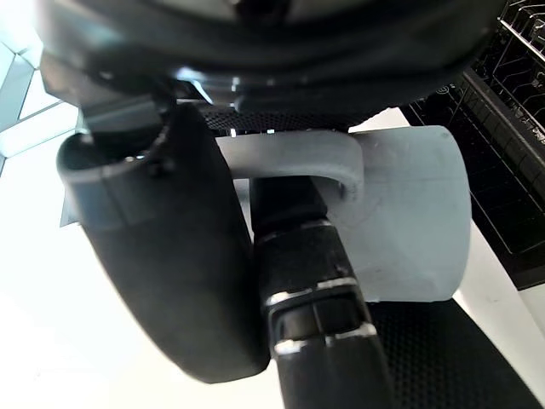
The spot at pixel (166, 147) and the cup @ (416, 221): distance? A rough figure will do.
7 centimeters

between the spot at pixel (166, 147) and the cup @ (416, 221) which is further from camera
the cup @ (416, 221)

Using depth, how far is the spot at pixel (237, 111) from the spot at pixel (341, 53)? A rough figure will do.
3 centimeters

